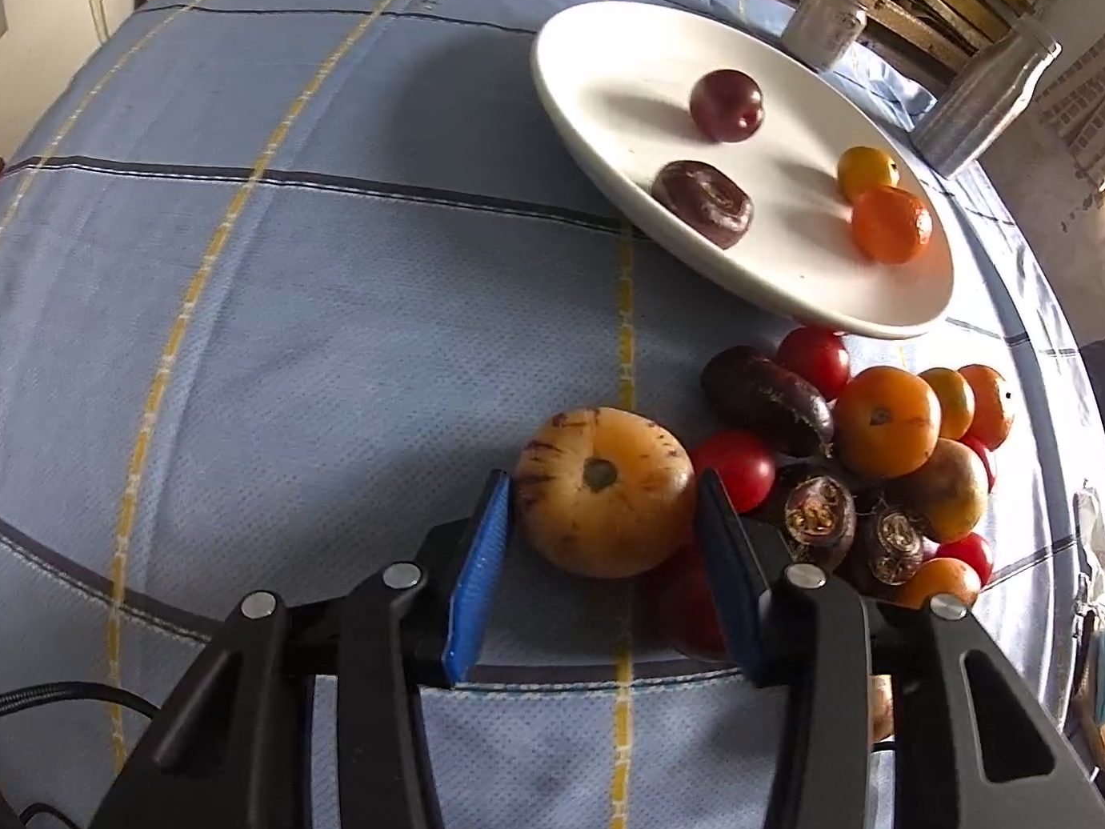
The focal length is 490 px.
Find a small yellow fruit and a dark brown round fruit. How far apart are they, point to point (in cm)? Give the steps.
Small yellow fruit: at (864, 168), depth ≈ 23.6 cm
Dark brown round fruit: at (704, 197), depth ≈ 17.4 cm
Difference in the image plane ≈ 12.1 cm
Depth difference = 23.6 - 17.4 = 6.2 cm
Straight-line distance = sqrt(difference in the image plane^2 + depth difference^2) = sqrt(12.1^2 + 6.2^2) = 13.6 cm
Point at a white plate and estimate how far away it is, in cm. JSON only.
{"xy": [615, 67], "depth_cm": 24.0}
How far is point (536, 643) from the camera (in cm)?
11.9
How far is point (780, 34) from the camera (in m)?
0.42
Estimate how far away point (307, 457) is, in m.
0.12
